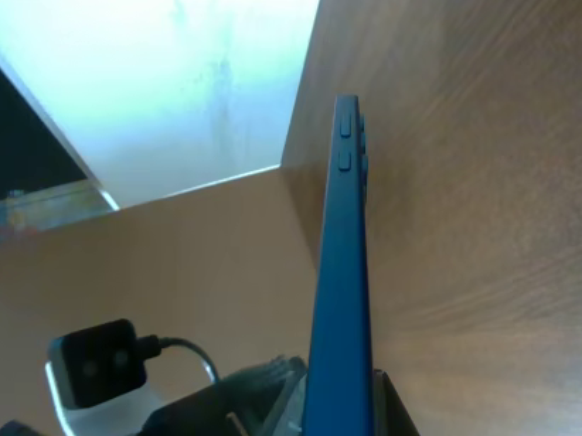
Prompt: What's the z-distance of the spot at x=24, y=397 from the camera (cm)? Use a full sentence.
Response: Seen from the camera, the spot at x=24, y=397 lies at a depth of 91.3 centimetres.

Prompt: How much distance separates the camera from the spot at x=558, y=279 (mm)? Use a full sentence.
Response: The spot at x=558, y=279 is at a depth of 289 millimetres.

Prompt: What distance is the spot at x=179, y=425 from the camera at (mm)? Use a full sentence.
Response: The camera sees the spot at x=179, y=425 at a depth of 265 millimetres.

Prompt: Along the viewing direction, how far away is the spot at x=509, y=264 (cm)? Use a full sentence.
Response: In this image, the depth of the spot at x=509, y=264 is roughly 33.8 centimetres.

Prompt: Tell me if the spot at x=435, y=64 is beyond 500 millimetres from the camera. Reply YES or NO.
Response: NO

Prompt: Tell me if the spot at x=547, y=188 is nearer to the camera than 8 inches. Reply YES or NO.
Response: NO

